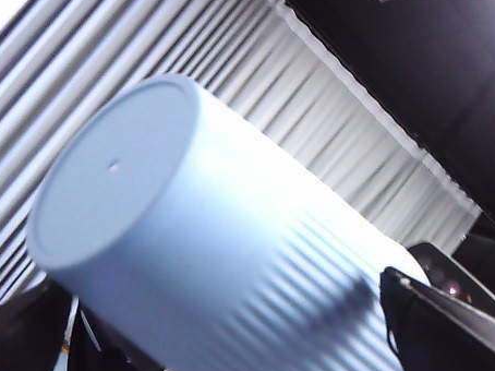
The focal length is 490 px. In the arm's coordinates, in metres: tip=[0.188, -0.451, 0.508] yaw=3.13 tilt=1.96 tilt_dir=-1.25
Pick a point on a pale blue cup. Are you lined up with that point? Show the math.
Pale blue cup: at (197, 250)
Going straight down, the gripper lands at: (227, 285)
Gap right in the picture ≈ -0.011 m
Gap up in the picture ≈ -0.015 m (measured in the arm's xy plane; from this camera angle, the point appears above the landing spot)
Picture right, in the arm's axes = (cos(yaw), sin(yaw)) = (cos(3.13), sin(3.13)) = (-1.000, 0.012)
Picture up, in the arm's axes = (-sin(yaw), cos(yaw)) = (-0.012, -1.000)
Move = gap right * picture right + gap up * picture up = -0.011 * (-1.000, 0.012) + (-0.015) * (-0.012, -1.000) = (0.011, 0.015) m
Goal = tip + move = (0.188, -0.451) + (0.011, 0.015) = (0.199, -0.436) m
Distance to move = sqrt(0.011^2 + 0.015^2) = 0.019 m
Lined up (within 0.02 m)? 0.019 < 0.02, so yes
